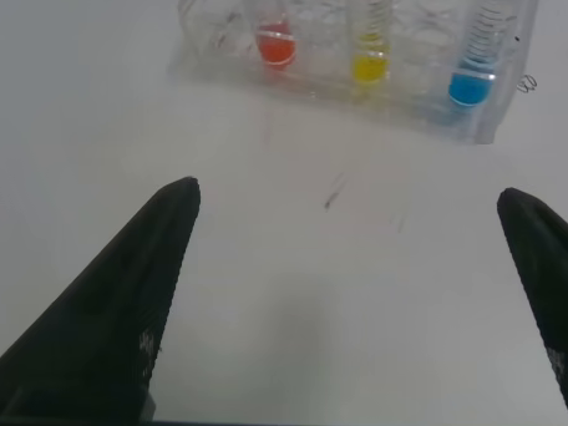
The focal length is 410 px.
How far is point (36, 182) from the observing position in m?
0.35

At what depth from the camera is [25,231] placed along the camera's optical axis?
13.00 inches

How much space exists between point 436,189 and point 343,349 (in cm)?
13.0

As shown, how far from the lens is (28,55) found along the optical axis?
411mm

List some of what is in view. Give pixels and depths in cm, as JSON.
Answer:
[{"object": "red tube", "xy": [275, 37], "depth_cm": 31.1}]

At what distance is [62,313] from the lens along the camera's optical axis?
77 millimetres

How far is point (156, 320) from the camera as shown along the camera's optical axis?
93mm

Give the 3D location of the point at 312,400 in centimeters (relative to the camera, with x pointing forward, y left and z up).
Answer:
(24.5, -1.8, -11.5)

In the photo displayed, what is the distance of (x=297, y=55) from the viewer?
326mm

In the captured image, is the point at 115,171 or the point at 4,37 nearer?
the point at 115,171

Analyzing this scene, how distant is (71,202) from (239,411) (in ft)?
0.69

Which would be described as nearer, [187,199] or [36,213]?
[187,199]

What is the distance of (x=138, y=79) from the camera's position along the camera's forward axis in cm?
37.5

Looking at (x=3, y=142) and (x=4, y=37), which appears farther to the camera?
(x=4, y=37)

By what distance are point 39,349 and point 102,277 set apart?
18 millimetres

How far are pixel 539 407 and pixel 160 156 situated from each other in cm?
31.8

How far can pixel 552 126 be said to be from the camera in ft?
0.95

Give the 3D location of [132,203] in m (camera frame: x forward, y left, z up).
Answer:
(0.324, 0.117, 0.007)
